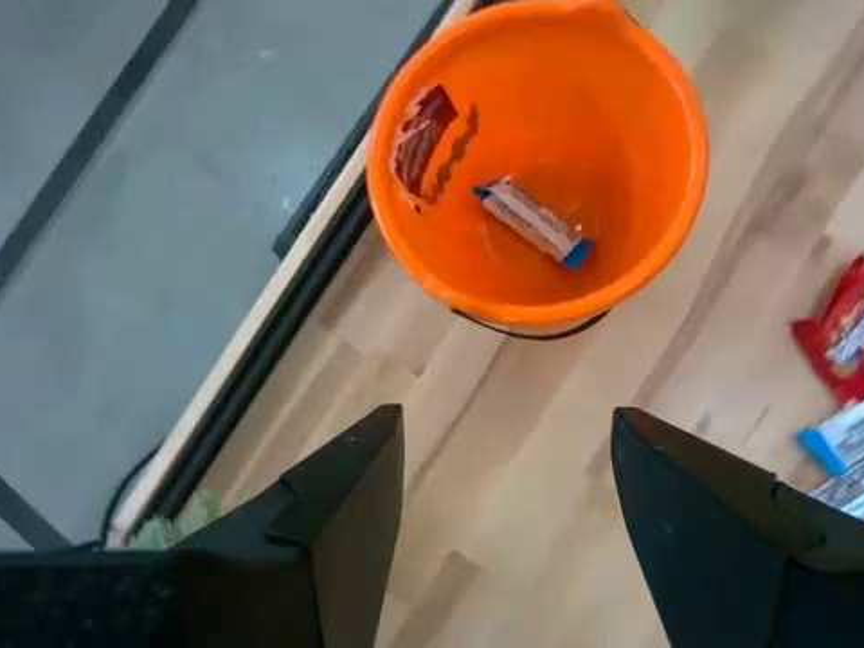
If the gripper stays where it is, which is farther from its fingertips, the orange pail or the red candy?
the orange pail
The gripper should line up with the blue-tipped bar; which way should it move sideways?
right
